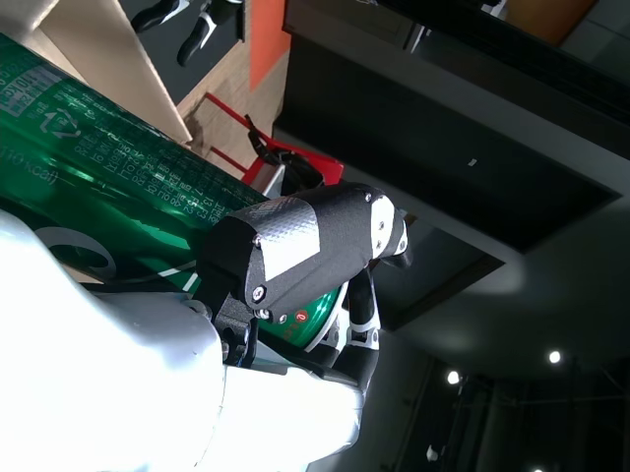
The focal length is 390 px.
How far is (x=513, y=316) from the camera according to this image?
12.977ft

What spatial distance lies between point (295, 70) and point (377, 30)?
33.74 inches

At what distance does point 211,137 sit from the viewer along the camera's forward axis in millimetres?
2315

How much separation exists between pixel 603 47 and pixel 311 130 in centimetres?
203.4

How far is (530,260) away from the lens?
3189 millimetres

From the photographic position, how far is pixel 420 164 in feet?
10.061

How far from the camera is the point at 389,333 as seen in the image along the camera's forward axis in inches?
214.55

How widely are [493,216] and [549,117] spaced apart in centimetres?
113.5

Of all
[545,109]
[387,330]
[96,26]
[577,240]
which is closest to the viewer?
[96,26]

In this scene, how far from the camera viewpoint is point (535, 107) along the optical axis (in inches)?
84.55

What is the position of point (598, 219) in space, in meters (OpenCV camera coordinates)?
(1.878, -0.127, 2.550)

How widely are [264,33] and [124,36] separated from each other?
2.303 m

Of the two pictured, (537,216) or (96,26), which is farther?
(537,216)

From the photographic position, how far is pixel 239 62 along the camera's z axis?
2.160m

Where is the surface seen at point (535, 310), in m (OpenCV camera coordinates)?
(2.104, 0.694, 3.696)

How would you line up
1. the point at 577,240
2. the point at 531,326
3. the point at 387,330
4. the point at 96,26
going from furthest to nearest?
the point at 387,330 > the point at 531,326 > the point at 577,240 > the point at 96,26

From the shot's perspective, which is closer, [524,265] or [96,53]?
[96,53]

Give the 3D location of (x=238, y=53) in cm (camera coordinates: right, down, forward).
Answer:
(-43.7, -101.5, 209.3)

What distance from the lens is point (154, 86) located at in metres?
0.282

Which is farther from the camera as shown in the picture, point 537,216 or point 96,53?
point 537,216

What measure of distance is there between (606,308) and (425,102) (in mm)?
2356

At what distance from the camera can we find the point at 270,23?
226.8 cm

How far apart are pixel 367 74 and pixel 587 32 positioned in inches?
48.81
